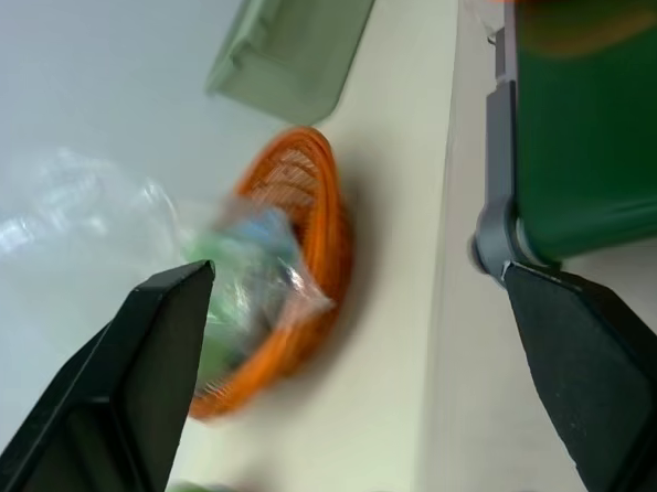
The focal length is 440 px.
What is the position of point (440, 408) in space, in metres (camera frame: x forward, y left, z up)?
(0.236, -0.060, -0.089)

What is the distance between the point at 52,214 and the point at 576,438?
347 millimetres

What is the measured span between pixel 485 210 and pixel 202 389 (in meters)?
0.269

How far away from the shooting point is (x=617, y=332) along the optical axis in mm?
68

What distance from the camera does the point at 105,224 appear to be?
327 millimetres

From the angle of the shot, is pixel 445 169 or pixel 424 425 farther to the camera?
pixel 445 169

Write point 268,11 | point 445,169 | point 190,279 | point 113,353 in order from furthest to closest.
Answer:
point 268,11
point 445,169
point 190,279
point 113,353

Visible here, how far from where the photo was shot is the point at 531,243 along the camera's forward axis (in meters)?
0.160

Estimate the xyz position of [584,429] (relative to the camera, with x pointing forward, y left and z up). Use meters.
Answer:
(0.075, -0.044, -0.032)

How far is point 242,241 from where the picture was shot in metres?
0.337

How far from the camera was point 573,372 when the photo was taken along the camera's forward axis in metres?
0.077

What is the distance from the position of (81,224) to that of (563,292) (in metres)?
0.334

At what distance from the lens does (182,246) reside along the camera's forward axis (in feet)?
1.093

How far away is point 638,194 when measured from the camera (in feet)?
0.434

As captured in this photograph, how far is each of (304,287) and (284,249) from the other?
4.0 centimetres

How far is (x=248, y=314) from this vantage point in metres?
0.306

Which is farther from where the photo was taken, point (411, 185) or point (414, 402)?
point (411, 185)

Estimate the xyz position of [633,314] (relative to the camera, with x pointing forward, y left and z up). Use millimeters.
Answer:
(72, -50, -11)

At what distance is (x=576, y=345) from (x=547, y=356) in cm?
1.1

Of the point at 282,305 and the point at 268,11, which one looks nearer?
the point at 282,305

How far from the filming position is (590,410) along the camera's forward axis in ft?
0.240

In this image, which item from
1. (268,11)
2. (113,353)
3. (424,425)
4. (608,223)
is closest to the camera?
(113,353)

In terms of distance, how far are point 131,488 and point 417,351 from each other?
0.717 ft
